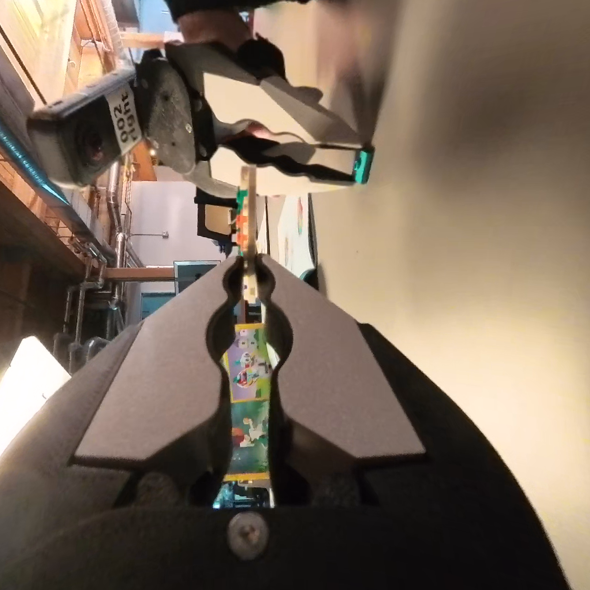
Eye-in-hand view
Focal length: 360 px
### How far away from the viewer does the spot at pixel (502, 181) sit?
~10.6 centimeters

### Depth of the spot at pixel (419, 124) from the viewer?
~14.6 centimeters

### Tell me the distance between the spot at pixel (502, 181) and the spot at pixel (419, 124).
~5.4 centimeters

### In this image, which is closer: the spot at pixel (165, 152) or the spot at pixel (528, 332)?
the spot at pixel (528, 332)

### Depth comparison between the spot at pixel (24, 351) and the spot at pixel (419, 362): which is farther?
the spot at pixel (24, 351)

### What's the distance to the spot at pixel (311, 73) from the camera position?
~30.7 centimeters

